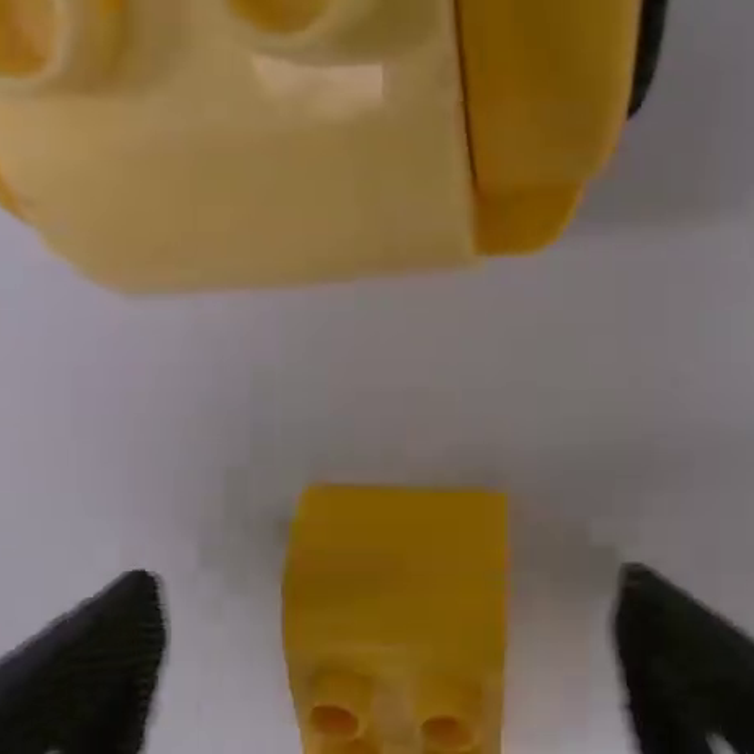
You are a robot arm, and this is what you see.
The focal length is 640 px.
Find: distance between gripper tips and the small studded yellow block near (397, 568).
1.5 cm.

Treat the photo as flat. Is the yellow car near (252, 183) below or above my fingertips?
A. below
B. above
B

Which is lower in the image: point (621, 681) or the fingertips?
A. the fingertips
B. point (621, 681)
B

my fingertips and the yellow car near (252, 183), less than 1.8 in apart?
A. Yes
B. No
B

